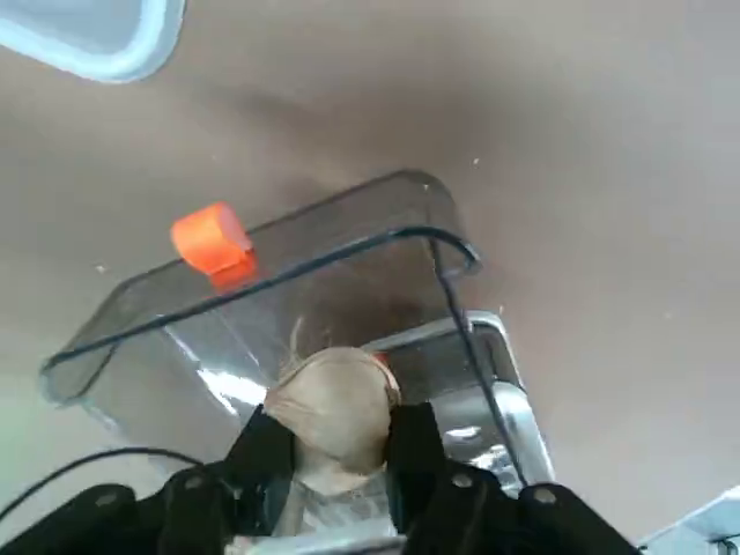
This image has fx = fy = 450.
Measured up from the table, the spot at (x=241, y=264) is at 8.0 cm.
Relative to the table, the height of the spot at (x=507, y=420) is 6.4 cm.
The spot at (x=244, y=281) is 8.8 cm above the table.
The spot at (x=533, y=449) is 7.5 cm above the table.
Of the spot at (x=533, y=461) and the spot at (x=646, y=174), the spot at (x=646, y=174) is lower.
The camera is 18.0 cm above the table.
